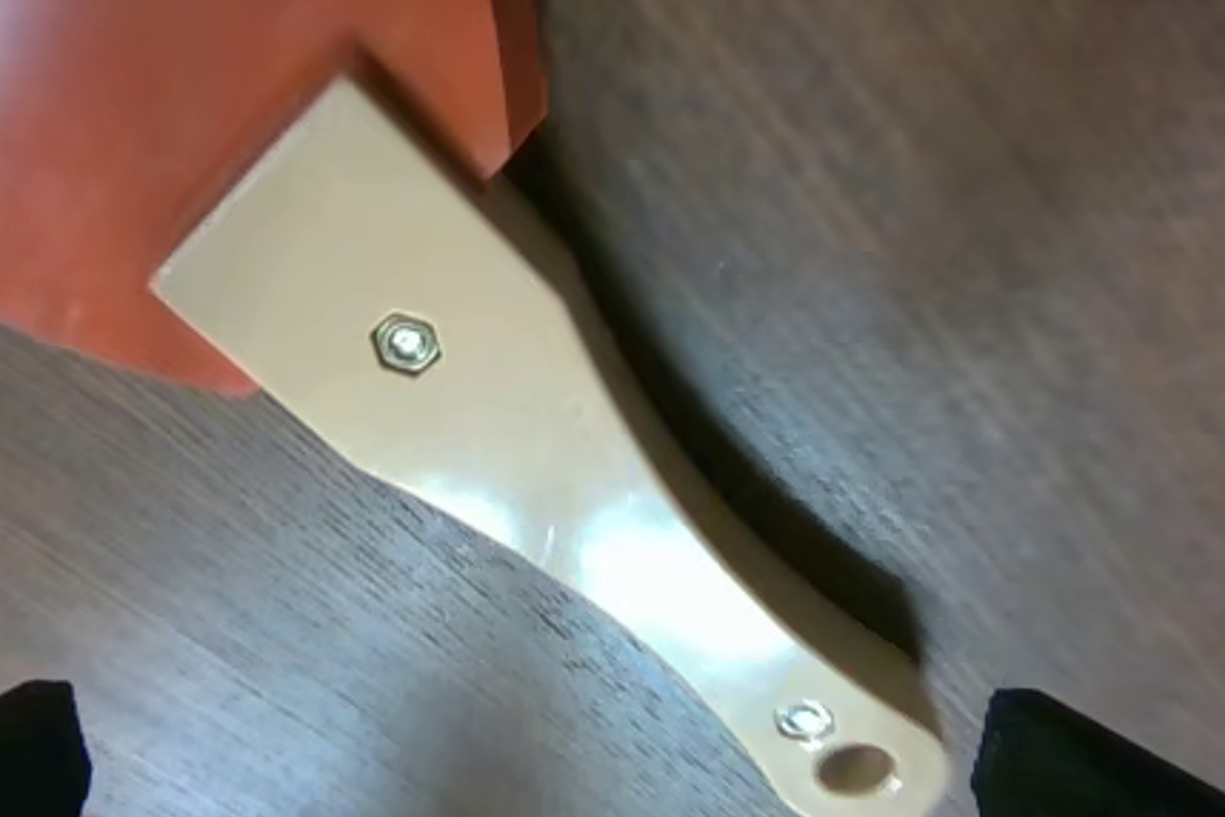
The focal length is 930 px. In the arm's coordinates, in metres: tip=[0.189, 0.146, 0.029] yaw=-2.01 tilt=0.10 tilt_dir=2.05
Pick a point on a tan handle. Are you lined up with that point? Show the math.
Tan handle: pixel (395, 304)
Spot straight below the gripper: (540, 579)
Error right in the image ≈ -0.016 m
Error up in the image ≈ 0.037 m
Image right, in the arm's axes = (cos(yaw), sin(yaw)) = (cos(-2.01), sin(-2.01)) = (-0.425, -0.905)
Image up, in the arm's axes = (-sin(yaw), cos(yaw)) = (0.905, -0.425)
Move = error right * image right + error up * image up = -0.016 * (-0.425, -0.905) + 0.037 * (0.905, -0.425) = (0.040, -0.001) m
New position = tip + move = (0.189, 0.146) + (0.040, -0.001) = (0.229, 0.145) m
Length of the move = sqrt(0.040^2 + (-0.001)^2) = 0.040 m
Lined up (within 0.02 m)? 0.040 >= 0.02, so no
